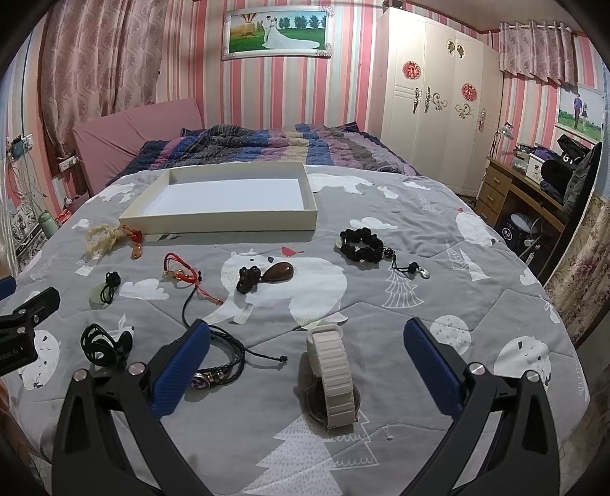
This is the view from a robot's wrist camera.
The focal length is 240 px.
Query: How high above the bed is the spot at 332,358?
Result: Its height is 37 mm.
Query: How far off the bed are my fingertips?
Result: The tips are 83 mm up.
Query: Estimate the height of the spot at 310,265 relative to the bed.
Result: It's 0 mm up.
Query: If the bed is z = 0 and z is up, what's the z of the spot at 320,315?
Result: Its height is 0 mm.
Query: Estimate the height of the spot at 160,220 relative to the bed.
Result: It's 28 mm up.
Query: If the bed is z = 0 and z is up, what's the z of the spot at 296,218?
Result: It's 22 mm up.
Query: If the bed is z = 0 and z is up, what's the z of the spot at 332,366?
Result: Its height is 36 mm.
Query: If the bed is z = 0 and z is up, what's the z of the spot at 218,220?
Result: Its height is 22 mm.
